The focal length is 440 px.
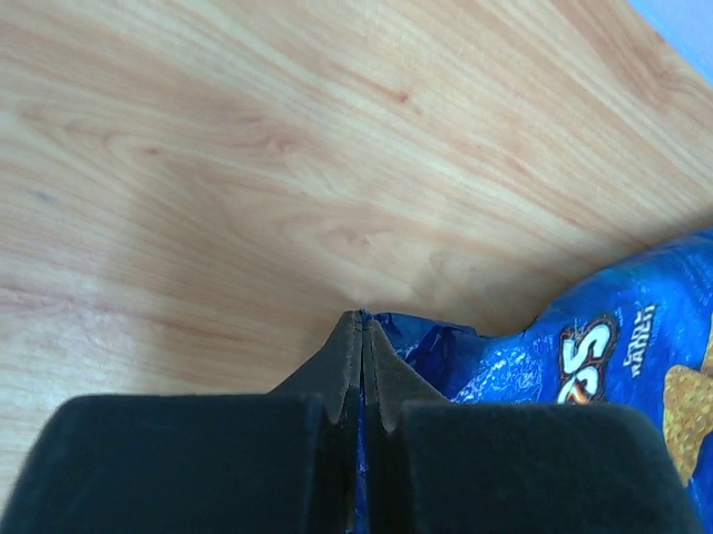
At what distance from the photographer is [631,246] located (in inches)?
8.46

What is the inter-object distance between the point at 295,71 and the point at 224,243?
0.060m

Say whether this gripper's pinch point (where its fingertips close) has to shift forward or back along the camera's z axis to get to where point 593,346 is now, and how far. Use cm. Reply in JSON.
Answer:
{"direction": "forward", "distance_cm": 2.6}

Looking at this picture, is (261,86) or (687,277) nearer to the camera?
(261,86)

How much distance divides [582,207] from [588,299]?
0.047 metres

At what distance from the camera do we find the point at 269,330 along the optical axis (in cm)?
14.5

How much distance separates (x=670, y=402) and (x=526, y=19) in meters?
0.192

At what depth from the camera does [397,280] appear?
0.163 meters

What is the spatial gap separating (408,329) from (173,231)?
86 millimetres

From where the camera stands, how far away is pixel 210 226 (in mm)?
134

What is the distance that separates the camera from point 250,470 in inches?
1.23

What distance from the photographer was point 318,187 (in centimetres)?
14.7

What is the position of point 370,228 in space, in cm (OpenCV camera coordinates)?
(0.2, -1.5, 15.6)

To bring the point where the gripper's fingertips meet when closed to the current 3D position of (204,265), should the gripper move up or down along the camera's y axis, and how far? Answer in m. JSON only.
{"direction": "up", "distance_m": 0.020}

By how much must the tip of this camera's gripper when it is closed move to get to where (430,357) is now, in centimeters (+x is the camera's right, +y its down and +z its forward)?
(2.5, 1.3, 0.9)

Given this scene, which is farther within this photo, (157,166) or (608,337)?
(608,337)

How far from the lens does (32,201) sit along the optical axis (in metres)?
0.115

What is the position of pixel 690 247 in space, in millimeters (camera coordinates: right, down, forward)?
(159, -11, 209)

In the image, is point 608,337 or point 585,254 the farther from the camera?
point 585,254

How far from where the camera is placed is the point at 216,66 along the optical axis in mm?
130

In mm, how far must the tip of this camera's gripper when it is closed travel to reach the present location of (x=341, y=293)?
14

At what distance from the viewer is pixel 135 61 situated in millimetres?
121

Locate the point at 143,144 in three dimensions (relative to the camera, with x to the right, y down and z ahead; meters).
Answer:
(-0.063, -0.037, 0.124)

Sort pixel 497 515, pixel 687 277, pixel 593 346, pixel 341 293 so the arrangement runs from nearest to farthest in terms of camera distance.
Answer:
pixel 497 515 < pixel 341 293 < pixel 593 346 < pixel 687 277

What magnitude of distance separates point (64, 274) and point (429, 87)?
0.134m

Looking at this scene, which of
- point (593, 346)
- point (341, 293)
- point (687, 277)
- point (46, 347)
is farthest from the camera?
point (687, 277)

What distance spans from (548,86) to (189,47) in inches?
5.56
